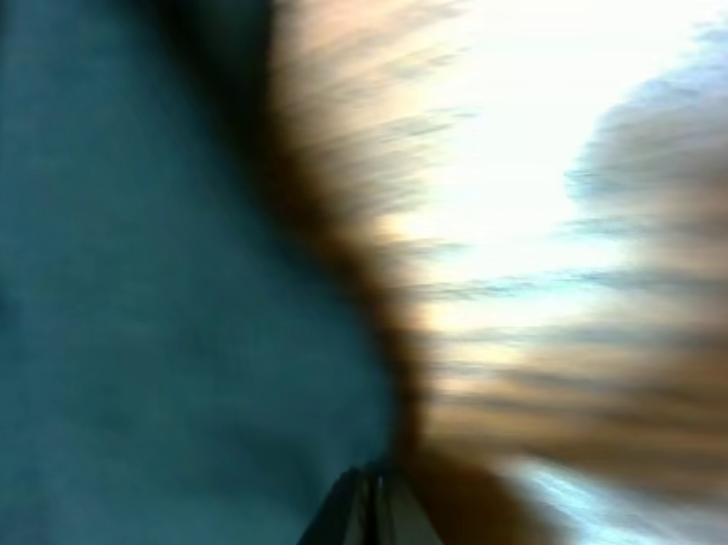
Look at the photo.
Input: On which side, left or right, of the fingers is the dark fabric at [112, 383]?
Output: left
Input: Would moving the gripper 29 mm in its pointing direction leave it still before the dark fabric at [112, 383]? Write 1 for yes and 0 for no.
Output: 1
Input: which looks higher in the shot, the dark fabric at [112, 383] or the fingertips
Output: the dark fabric at [112, 383]
